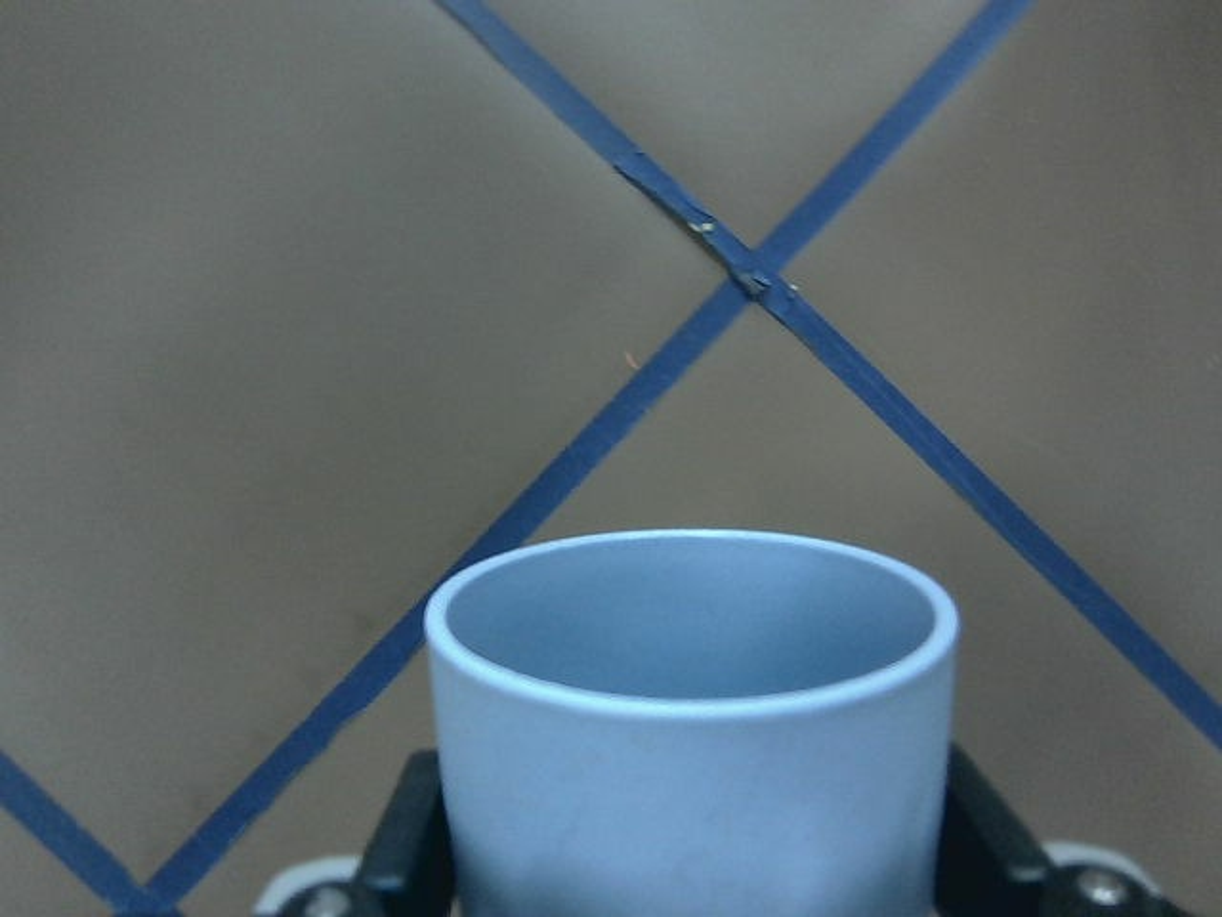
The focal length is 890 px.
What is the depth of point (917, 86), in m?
0.270
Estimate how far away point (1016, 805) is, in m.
0.259
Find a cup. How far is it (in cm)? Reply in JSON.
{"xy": [694, 721], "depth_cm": 12.7}
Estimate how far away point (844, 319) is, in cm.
26.3
